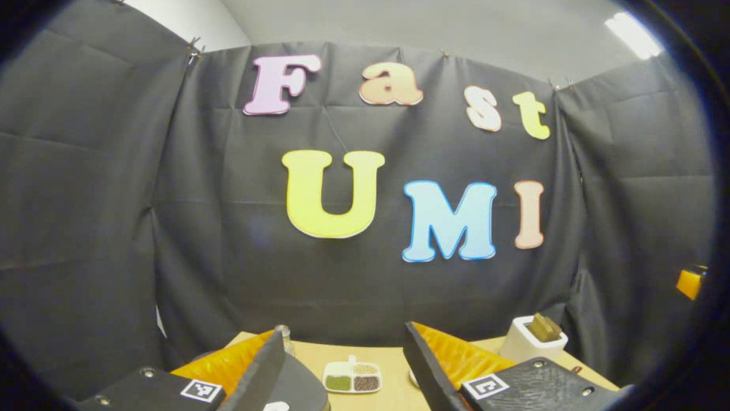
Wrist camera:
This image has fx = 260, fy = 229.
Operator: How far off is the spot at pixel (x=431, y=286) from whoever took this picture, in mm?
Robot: About 861 mm.
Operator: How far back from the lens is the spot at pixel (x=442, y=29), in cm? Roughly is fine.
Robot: That's 159 cm.
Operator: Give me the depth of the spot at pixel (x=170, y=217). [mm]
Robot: The camera is 751 mm from the spot at pixel (x=170, y=217).
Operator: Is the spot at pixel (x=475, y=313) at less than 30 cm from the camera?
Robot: No
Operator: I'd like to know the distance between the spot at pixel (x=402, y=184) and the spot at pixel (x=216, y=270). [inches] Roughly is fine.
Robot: The distance is about 31 in.
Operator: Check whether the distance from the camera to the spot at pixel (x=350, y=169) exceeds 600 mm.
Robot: Yes
